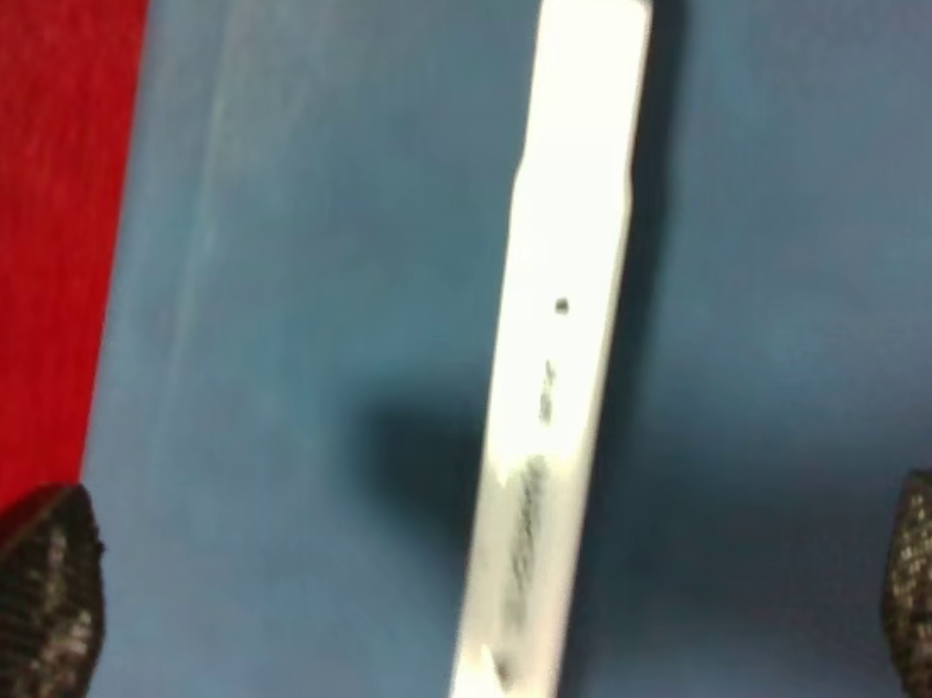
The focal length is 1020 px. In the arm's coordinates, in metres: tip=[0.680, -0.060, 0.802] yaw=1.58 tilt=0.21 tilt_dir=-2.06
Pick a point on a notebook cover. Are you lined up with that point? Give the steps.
Notebook cover: at (317, 224)
Where the gripper would land: (516, 447)
Gap right in the picture ≈ -0.033 m
Gap up in the picture ≈ 0.030 m
Picture right, in the arm's axes = (cos(yaw), sin(yaw)) = (cos(1.58), sin(1.58)) = (-0.009, 1.000)
Picture up, in the arm's axes = (-sin(yaw), cos(yaw)) = (-1.000, -0.009)
Move = gap right × picture right + gap up × picture up = -0.033 × (-0.009, 1.000) + 0.030 × (-1.000, -0.009) = (-0.030, -0.033) m
Goal = tip + move = (0.680, -0.060) + (-0.030, -0.033) = (0.650, -0.093) m
Distance to move = √((-0.030)² + (-0.033)²) = 0.045 m
Lined up (within 0.02 m)? 0.045 ≥ 0.02, so no
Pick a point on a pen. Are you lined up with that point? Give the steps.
Pen: at (568, 326)
Where the gripper would land: (516, 447)
Gap right in the picture ≈ 0.007 m
Gap up in the picture ≈ 0.020 m
Picture right, in the arm's axes = (cos(yaw), sin(yaw)) = (cos(1.58), sin(1.58)) = (-0.009, 1.000)
Picture up, in the arm's axes = (-sin(yaw), cos(yaw)) = (-1.000, -0.009)
Move = gap right × picture right + gap up × picture up = 0.007 × (-0.009, 1.000) + 0.020 × (-1.000, -0.009) = (-0.020, 0.007) m
Goal = tip + move = (0.680, -0.060) + (-0.020, 0.007) = (0.660, -0.053) m
Distance to move = √((-0.020)² + 0.007²) = 0.021 m
Lined up (within 0.02 m)? 0.021 ≥ 0.02, so no
